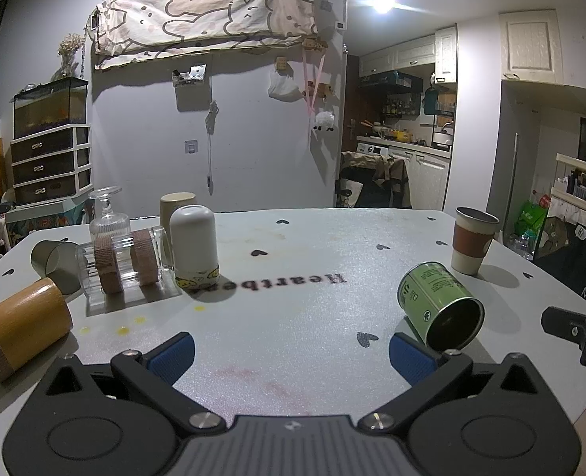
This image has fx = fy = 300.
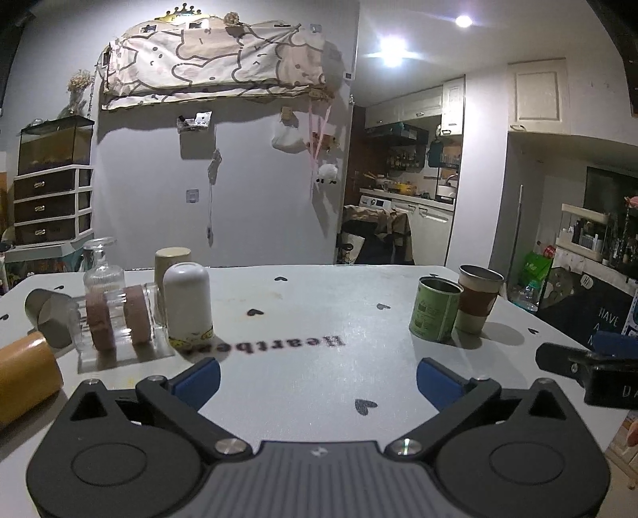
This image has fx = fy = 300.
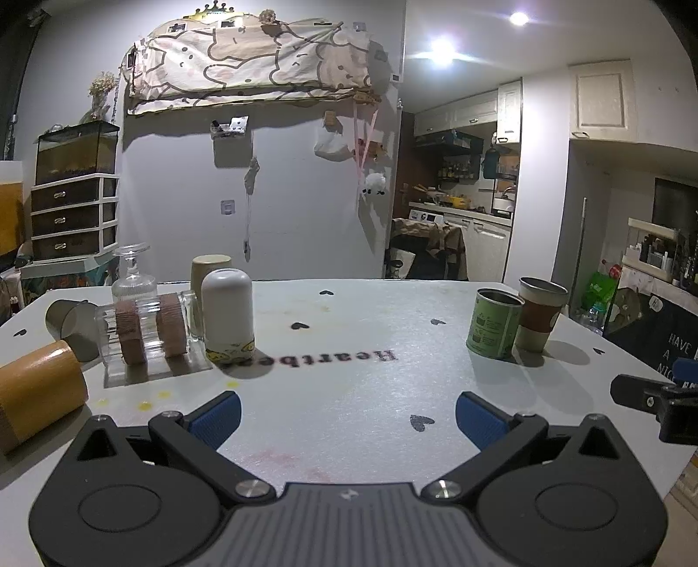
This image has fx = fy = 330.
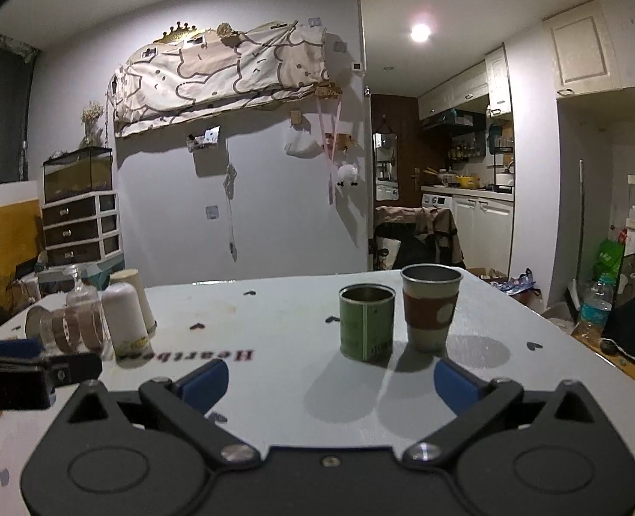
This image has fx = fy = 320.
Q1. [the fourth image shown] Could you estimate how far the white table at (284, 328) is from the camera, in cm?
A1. approx. 49.6 cm

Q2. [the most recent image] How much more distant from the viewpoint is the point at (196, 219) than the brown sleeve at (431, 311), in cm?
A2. approx. 92.3 cm

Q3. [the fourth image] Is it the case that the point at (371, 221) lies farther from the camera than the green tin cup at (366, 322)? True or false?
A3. true

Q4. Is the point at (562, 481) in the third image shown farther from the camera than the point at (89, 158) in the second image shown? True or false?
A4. false

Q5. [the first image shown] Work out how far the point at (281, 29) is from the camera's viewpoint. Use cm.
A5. approx. 102.5 cm

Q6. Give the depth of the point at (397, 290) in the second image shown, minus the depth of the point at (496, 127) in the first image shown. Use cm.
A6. -79.7 cm

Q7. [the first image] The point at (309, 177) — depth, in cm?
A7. approx. 133.6 cm

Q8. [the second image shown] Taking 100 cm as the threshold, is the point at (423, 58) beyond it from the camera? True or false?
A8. true

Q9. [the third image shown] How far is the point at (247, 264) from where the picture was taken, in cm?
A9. approx. 123.9 cm

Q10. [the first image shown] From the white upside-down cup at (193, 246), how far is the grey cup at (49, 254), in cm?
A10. approx. 21.2 cm

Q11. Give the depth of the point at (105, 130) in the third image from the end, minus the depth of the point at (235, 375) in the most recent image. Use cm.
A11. 49.9 cm

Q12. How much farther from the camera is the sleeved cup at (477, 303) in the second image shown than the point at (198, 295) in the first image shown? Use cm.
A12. 7.6 cm

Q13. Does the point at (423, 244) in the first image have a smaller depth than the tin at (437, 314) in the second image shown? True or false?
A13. false

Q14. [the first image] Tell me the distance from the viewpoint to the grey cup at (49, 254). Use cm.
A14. approx. 29.8 cm

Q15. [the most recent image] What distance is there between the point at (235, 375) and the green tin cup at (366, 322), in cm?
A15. approx. 17.5 cm

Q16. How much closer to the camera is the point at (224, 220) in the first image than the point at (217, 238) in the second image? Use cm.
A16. 57.0 cm

